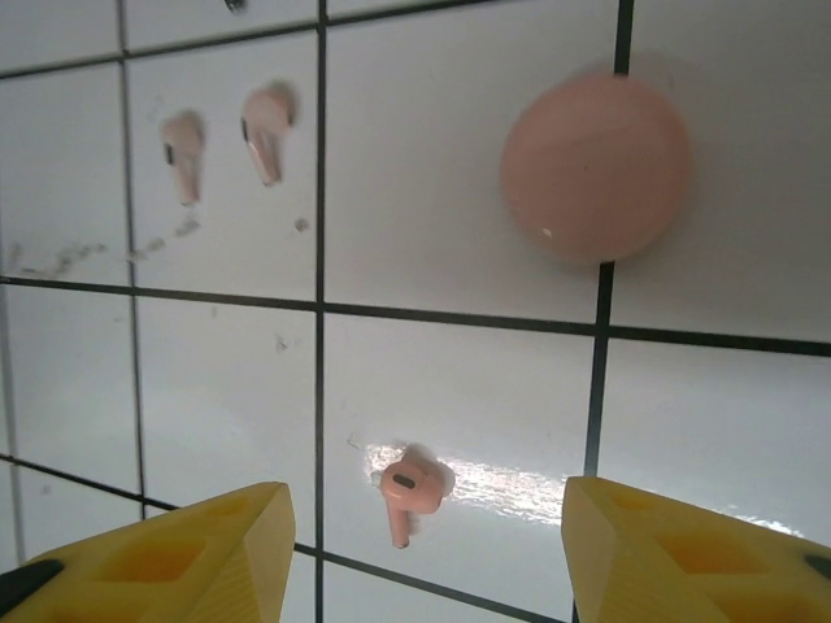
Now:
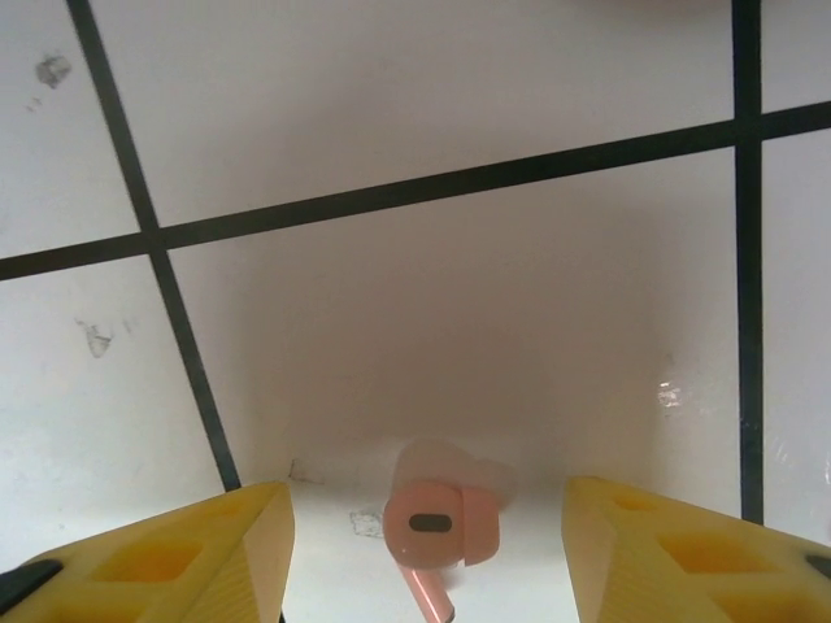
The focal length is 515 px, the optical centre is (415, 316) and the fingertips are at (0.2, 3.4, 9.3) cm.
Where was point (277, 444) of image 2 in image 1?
[346, 422]
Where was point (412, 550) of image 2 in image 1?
[393, 495]
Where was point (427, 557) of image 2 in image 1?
[400, 501]
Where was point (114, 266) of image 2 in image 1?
[299, 313]
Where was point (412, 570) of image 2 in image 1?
[391, 507]
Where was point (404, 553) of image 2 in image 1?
[389, 495]
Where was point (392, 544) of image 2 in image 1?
[383, 489]
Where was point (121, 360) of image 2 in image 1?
[288, 358]
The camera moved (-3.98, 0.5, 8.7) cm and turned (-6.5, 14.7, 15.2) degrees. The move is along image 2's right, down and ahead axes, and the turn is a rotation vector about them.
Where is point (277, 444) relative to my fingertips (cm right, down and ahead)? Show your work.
Match in image 1: (346, 422)
Lens distortion: small
Without the rotation = (346, 422) rotated by (6.5, -14.7, -15.2) degrees = (233, 400)
Shift in x = 233 - 277 = -44 px
Pixels from centre = 233 - 415 = -182 px
Depth = (focal length * move right - pixels from centre * move ahead) / shift = (515 * (-3.98) - (-182) * 8.7) / (-44) = (-2049.7 - (-1583.4)) / (-44) = -466.3 / (-44) = 10.6 cm
Right of the camera = (x - centre x) * depth / focal length = (277 - 415) * 10.6 / 515 = -2.8 cm
Down from the camera = (y - centre y) * depth / focal length = (444 - 316) * 10.6 / 515 = 2.6 cm
Offset = (right, down, depth) - fingertips = (-2.8, 2.6, 10.6) - (0.2, 3.4, 9.3) = (-3.0, -0.8, 1.3) cm
Between the fingers? no
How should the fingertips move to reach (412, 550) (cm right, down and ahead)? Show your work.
Match in image 1: (393, 495)
Lens distortion: small
Without the rotation = (393, 495) rotated by (6.5, -14.7, -15.2) degrees = (302, 454)
Shift in x = 302 - 412 = -110 px
Pixels from centre = 302 - 415 = -113 px
Depth = (focal length * move right - pixels from centre * move ahead) / shift = (515 * (-3.98) - (-113) * 8.7) / (-110) = (-2049.7 - (-983.1)) / (-110) = -1066.6 / (-110) = 9.7 cm
Right of the camera = (x - centre x) * depth / focal length = (412 - 415) * 9.7 / 515 = -0.1 cm
Down from the camera = (y - centre y) * depth / focal length = (550 - 316) * 9.7 / 515 = 4.4 cm
Offset = (right, down, depth) - fingertips = (-0.1, 4.4, 9.7) - (0.2, 3.4, 9.3) = (-0.3, 1.0, 0.4) cm
Between the fingers? maybe
